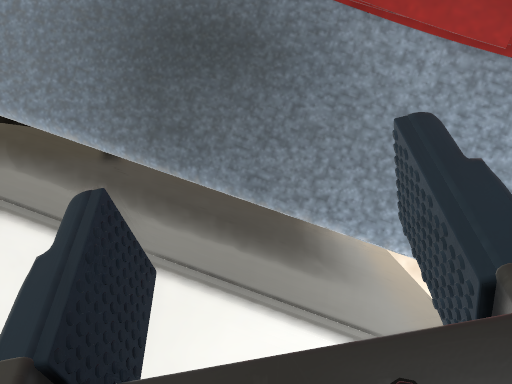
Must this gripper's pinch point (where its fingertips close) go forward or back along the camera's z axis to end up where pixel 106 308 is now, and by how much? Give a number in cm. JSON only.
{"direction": "back", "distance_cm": 2.1}

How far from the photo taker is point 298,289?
28.7 centimetres

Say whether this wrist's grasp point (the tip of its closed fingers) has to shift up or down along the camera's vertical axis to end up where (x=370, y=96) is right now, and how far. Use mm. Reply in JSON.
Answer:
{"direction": "up", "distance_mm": 47}

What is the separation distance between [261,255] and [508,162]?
0.624 ft

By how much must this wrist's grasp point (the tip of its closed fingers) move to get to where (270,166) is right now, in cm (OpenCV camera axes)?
(0.6, -1.6, 8.2)

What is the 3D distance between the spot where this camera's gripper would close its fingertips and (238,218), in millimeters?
347

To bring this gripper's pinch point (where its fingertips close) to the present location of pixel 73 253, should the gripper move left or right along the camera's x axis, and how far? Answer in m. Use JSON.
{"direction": "left", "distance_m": 0.044}

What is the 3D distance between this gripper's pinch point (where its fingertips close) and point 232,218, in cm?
33.5

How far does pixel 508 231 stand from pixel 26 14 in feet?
0.762

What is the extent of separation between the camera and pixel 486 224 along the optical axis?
82 millimetres

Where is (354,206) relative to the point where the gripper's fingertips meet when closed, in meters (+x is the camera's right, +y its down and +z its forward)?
(0.045, 0.003, 0.079)

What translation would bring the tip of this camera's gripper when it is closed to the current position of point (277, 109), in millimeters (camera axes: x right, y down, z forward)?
(9, -42, 80)

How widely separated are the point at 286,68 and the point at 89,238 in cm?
13.3

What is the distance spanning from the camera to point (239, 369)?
0.217 ft

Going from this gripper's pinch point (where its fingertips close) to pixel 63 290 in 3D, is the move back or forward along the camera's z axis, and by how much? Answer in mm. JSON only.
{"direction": "back", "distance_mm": 34}

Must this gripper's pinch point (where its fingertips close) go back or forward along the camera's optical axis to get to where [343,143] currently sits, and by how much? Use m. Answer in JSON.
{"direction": "forward", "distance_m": 0.078}

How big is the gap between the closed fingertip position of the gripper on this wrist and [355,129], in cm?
9.4

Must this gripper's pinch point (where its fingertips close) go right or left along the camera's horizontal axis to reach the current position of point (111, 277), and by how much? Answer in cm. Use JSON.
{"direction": "left", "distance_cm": 3.8}

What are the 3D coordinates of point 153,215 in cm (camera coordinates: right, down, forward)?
(-8.1, 1.9, 35.9)

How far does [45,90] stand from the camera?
224mm
